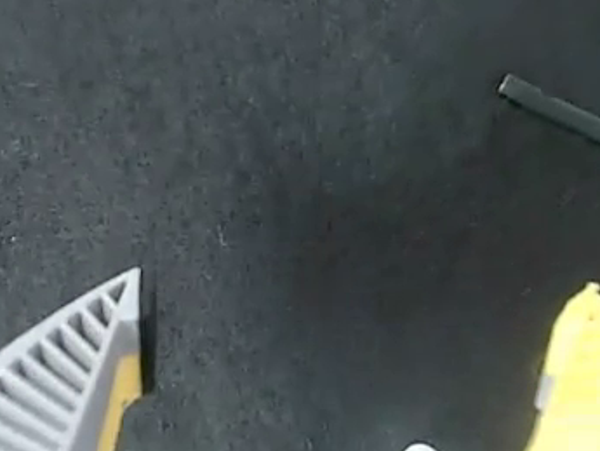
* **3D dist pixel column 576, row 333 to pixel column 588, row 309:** 0.6 centimetres.
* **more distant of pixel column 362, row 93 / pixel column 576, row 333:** Pixel column 362, row 93.
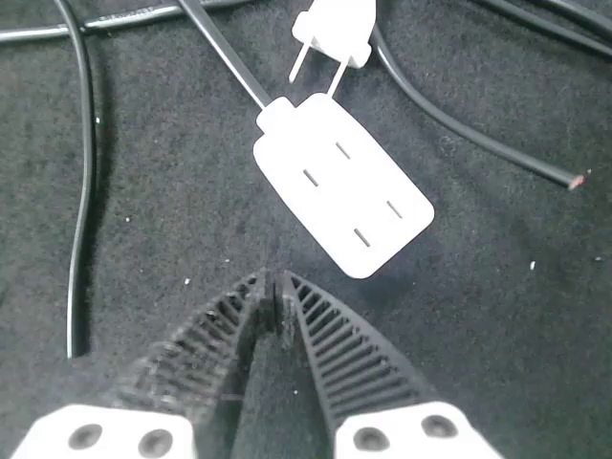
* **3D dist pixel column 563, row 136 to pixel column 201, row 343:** 12.5 centimetres.
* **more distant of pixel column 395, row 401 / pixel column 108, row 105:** Pixel column 108, row 105.
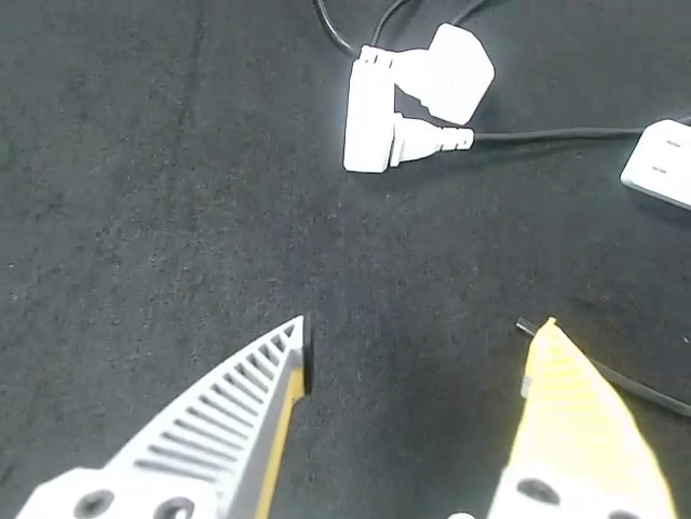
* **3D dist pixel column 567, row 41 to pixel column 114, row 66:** 25.2 centimetres.
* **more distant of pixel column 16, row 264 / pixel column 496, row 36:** Pixel column 496, row 36.
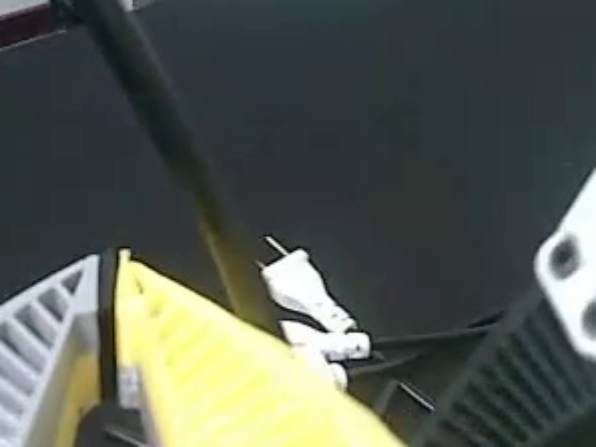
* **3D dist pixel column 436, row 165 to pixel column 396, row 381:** 12.4 centimetres.
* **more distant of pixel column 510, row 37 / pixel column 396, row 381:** Pixel column 510, row 37.
